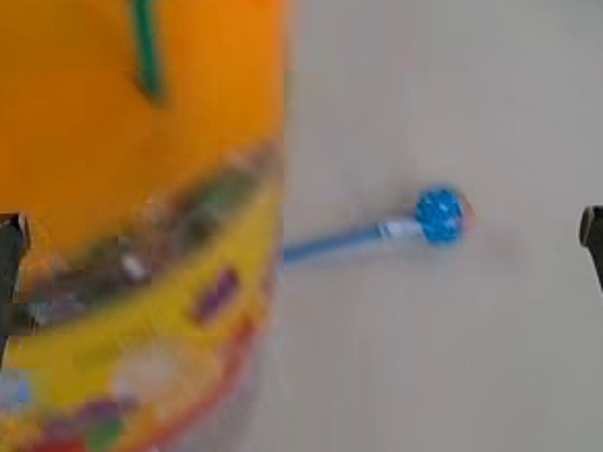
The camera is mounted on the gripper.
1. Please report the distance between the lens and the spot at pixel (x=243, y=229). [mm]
177 millimeters
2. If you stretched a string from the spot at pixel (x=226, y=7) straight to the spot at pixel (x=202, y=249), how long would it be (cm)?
5.1 centimeters
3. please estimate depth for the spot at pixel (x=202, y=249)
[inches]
6.5 inches
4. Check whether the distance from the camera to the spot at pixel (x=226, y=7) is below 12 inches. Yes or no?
yes
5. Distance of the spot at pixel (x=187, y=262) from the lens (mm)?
164 millimeters
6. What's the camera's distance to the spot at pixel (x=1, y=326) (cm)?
9.5 centimeters
